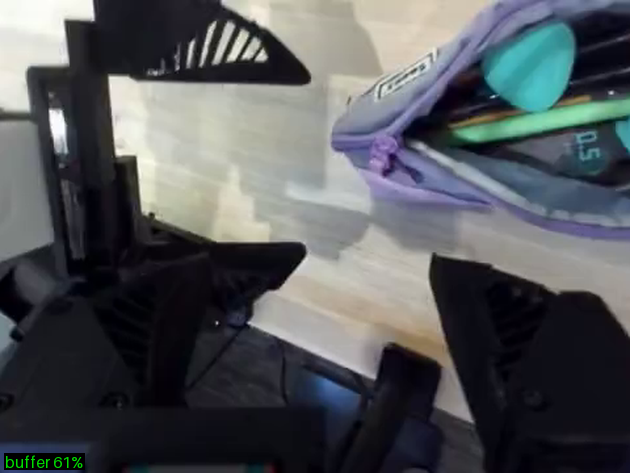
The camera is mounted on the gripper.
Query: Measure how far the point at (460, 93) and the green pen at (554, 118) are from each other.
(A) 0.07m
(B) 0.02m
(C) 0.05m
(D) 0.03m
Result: (C) 0.05m
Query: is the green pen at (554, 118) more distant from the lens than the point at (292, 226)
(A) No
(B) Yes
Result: (A) No
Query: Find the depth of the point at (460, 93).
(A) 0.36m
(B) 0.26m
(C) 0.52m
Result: (B) 0.26m
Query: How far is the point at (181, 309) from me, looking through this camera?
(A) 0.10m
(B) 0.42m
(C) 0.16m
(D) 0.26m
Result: (C) 0.16m
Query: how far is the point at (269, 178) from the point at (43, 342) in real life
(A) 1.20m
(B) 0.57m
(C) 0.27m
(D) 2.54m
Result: (C) 0.27m
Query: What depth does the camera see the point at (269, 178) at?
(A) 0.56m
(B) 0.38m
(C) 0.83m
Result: (B) 0.38m
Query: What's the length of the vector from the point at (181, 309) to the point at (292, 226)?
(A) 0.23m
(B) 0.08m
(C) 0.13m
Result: (A) 0.23m
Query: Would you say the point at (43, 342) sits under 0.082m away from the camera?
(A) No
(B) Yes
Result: (A) No
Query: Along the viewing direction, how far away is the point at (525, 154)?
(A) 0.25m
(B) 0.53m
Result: (A) 0.25m
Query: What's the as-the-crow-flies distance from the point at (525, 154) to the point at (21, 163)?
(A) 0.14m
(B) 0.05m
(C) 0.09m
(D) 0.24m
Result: (D) 0.24m
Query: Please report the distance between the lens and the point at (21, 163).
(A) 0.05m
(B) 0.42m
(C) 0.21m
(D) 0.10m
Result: (C) 0.21m
